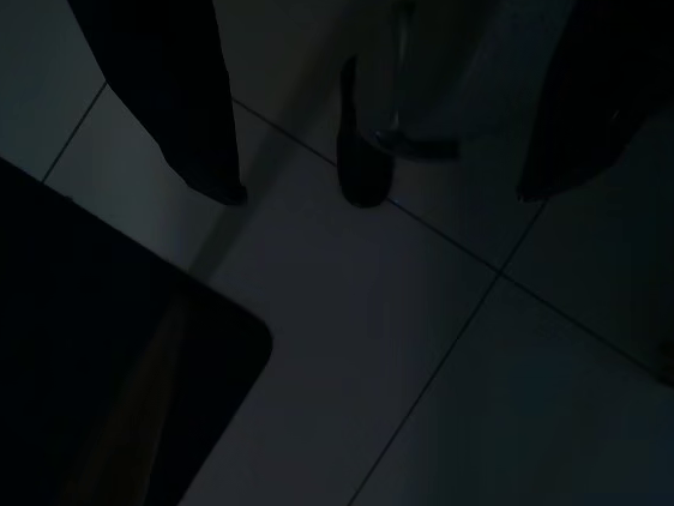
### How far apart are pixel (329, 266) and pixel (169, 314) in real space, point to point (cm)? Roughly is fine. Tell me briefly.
Roughly 21 cm in a straight line.

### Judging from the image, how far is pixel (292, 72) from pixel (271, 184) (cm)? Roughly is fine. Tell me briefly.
14 cm or so.

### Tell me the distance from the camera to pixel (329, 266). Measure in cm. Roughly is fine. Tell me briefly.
Somewhere near 63 cm.

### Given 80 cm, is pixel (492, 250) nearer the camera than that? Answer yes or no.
yes

